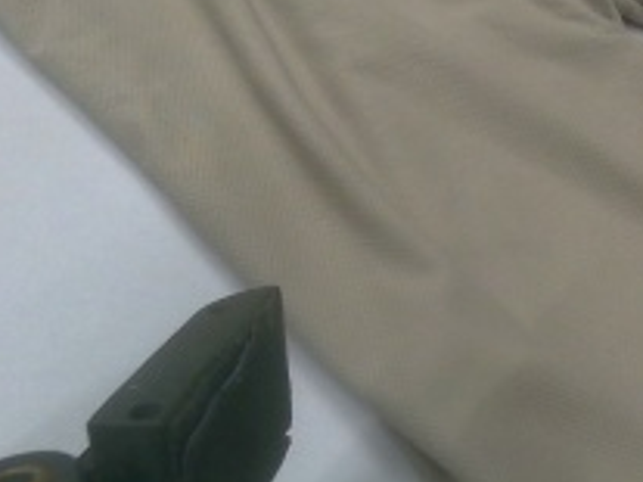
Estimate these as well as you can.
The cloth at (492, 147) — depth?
Roughly 7.1 inches.
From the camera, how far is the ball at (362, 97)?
I can't see the ball here.
